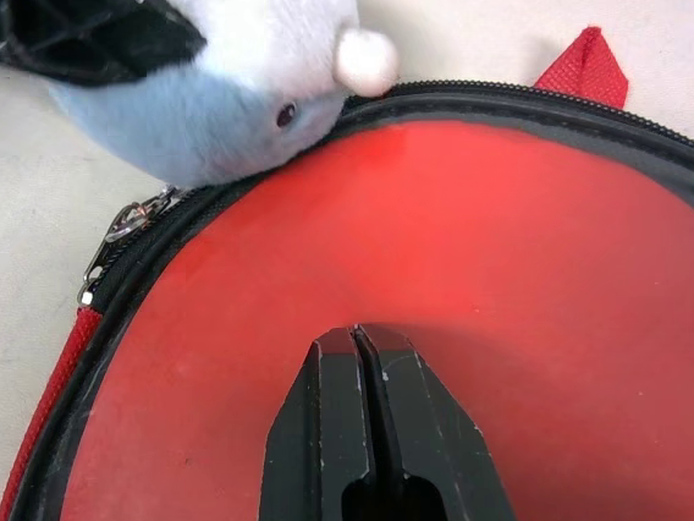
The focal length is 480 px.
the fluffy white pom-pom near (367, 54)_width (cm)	1.6
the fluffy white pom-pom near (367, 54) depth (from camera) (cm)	10.9
